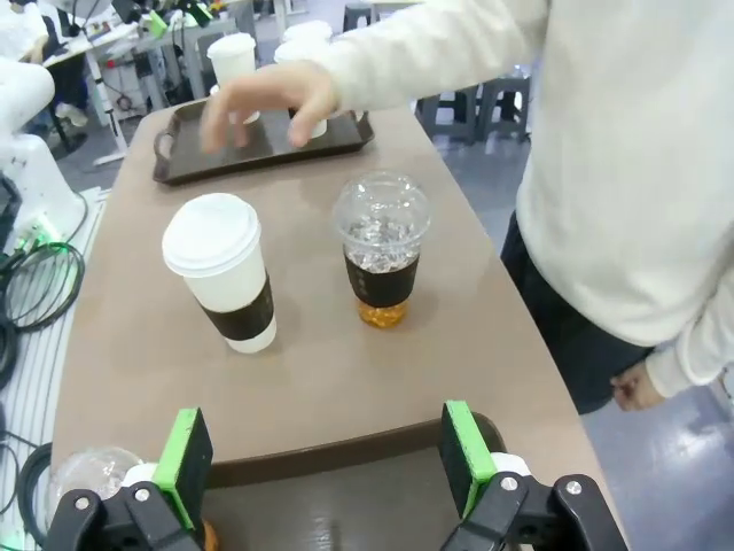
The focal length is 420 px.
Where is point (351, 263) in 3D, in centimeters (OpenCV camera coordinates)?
(-1.5, -2.1, 39.4)

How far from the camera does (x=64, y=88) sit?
214.9cm

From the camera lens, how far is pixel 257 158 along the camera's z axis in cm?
64.0

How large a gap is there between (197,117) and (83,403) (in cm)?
63.3

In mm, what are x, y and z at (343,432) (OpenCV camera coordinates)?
(-24, 144, 391)

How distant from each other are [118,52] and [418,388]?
326.8 cm

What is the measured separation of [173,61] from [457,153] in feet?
6.165

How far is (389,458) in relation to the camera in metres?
0.370

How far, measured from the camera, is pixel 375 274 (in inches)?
15.05

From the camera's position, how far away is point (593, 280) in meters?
0.460

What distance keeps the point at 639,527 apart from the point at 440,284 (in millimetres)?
1257

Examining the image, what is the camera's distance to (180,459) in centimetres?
9.3

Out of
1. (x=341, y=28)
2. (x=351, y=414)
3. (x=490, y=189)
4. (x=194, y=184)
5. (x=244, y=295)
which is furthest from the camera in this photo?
(x=341, y=28)

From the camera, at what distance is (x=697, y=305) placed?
0.389 meters

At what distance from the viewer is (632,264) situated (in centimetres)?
39.5

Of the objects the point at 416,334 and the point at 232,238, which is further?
the point at 416,334

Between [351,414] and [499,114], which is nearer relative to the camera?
[351,414]

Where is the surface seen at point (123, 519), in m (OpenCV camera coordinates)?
(-0.057, 0.054, 0.074)

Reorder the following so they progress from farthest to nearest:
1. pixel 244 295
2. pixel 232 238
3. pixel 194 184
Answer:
1. pixel 194 184
2. pixel 244 295
3. pixel 232 238

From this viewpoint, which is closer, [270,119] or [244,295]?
[244,295]

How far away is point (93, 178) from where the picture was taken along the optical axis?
2215mm

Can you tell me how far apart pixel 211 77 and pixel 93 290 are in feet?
7.544

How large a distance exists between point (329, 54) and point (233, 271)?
243mm
